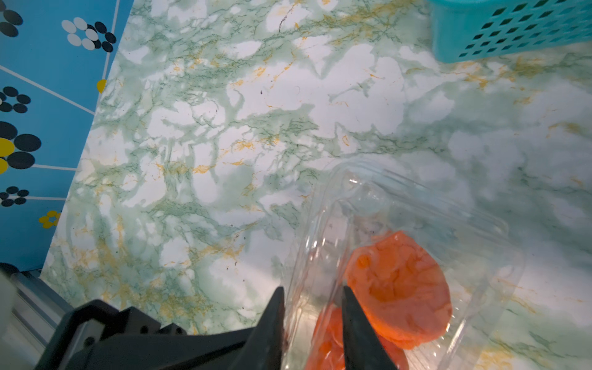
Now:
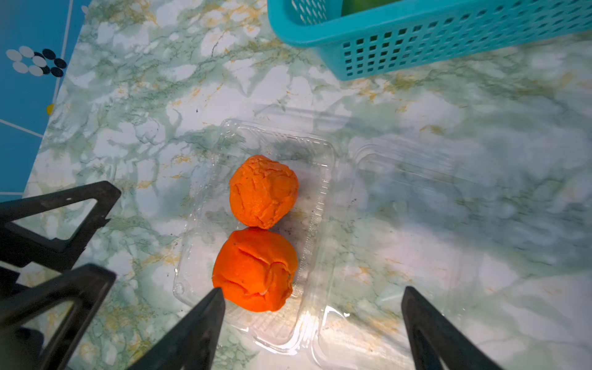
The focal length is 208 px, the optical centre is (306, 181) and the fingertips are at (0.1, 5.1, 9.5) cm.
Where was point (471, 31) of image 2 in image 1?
out of view
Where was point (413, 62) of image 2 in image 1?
[551, 42]
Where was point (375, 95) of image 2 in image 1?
[487, 82]
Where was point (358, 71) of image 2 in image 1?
[476, 50]
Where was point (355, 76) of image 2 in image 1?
[467, 57]
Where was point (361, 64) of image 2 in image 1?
[488, 41]
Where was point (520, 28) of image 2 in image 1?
out of view
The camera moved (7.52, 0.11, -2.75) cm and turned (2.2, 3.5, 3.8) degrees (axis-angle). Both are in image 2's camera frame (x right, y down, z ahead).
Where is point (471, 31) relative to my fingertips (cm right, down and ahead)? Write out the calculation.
Same point in image 1: out of view, so can't triangulate
Depth by eye: about 17.1 cm
Right of the camera: about 13.6 cm
Down from the camera: about -11.5 cm
From the fingertips = (right, down, depth) - fingertips = (13.6, -11.5, 17.1) - (0.1, 5.1, 9.5) = (13.5, -16.6, 7.6) cm
Would closing now pinch that exact spot? no
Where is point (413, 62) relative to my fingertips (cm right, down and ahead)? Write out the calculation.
Same point in image 1: (551, 42)
Lens distortion: small
Corrected for the turn = (551, 42) rotated by (-2.2, -3.5, -3.8) degrees = (509, 48)
Shift in x = 509 - 413 = 96 px
Pixels from centre = 509 - 306 = 203 px
Depth = (focal length * move right - pixels from centre * move ahead) / shift = (208 * 7.52 - 203 * (-2.75)) / 96 = (1564.16 - (-558.25)) / 96 = 2122.41 / 96 = 22.1 cm
Right of the camera: about 11.3 cm
Down from the camera: about -11.8 cm
From the fingertips = (right, down, depth) - fingertips = (11.3, -11.8, 22.1) - (0.1, 5.1, 9.5) = (11.2, -16.9, 12.6) cm
Would closing now pinch that exact spot? no
